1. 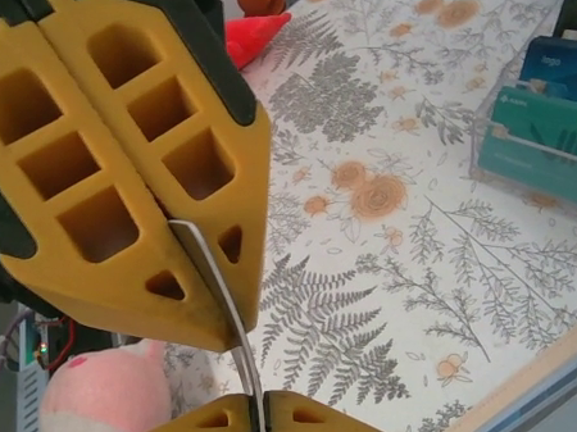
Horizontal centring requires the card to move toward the left.
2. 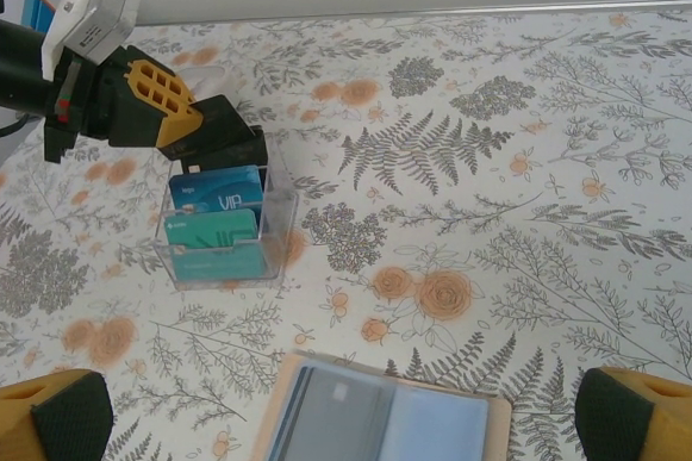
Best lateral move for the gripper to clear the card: right.
